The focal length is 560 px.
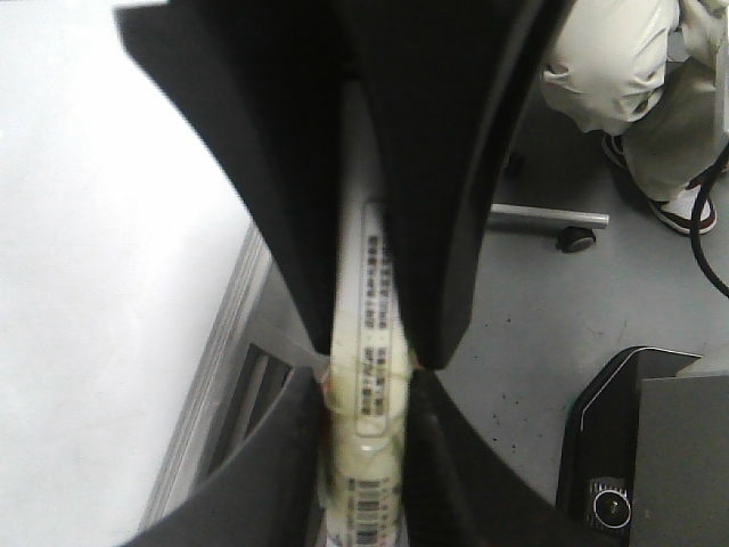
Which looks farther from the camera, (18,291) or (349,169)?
(18,291)

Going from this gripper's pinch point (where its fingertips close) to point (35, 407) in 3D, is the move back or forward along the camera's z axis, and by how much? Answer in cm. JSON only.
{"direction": "forward", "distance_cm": 12.8}

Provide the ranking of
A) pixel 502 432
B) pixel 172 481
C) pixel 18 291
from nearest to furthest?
pixel 18 291 < pixel 172 481 < pixel 502 432

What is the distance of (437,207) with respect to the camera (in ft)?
0.275

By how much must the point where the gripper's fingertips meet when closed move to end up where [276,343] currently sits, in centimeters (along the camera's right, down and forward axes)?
(-6.7, 3.7, 31.0)

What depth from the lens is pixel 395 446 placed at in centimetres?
9.8

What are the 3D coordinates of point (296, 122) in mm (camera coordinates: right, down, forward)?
(-11, -21, 92)

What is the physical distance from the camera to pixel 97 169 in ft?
0.885

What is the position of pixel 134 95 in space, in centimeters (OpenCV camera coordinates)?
(-11.6, -7.8, 28.5)

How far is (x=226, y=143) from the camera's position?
0.091 m

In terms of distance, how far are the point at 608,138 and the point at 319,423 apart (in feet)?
3.994

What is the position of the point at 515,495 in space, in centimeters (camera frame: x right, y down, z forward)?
(1.9, 3.1, 7.2)

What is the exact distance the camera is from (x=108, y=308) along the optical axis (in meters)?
0.269

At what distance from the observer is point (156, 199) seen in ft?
0.946

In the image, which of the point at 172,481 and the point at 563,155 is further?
the point at 563,155

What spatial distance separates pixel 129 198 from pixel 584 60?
649 millimetres

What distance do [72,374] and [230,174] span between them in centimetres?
20.5

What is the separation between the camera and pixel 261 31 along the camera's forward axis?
8.2 centimetres

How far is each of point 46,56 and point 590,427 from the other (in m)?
0.890

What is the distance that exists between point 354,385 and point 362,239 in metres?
0.027

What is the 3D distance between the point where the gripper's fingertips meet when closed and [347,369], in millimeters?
18

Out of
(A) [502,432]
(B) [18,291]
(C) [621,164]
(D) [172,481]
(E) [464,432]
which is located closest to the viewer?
(E) [464,432]

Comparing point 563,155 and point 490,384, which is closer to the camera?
point 490,384

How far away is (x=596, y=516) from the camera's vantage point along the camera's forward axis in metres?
0.788

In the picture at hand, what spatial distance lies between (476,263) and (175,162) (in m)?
0.230

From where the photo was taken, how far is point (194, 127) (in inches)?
3.63

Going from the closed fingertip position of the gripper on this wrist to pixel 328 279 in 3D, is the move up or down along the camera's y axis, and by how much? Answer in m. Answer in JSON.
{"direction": "up", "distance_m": 0.027}
